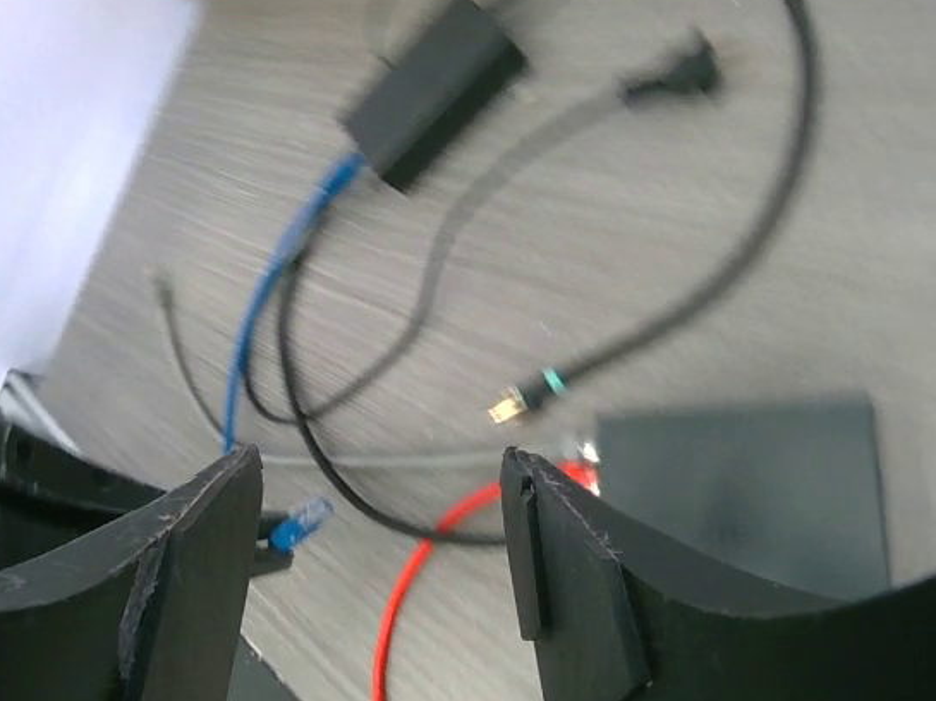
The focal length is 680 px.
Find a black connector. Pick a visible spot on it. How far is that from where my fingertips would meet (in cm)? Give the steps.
Where the fingertips would meet: at (381, 467), depth ~ 14.9 cm
Black connector: at (462, 60), depth ~ 37.0 cm
Forward = object depth - fingertip depth = 37.0 - 14.9 = 22.1 cm
Right of the fingertips ~ 4.1 cm
Down from the fingertips ~ -19.7 cm
Distance = sqrt(forward**2 + right**2 + down**2) = sqrt(22.1**2 + 4.1**2 + (-19.7)**2) = 29.9 cm
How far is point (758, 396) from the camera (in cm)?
27.6
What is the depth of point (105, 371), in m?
0.608
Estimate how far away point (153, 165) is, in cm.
63.8
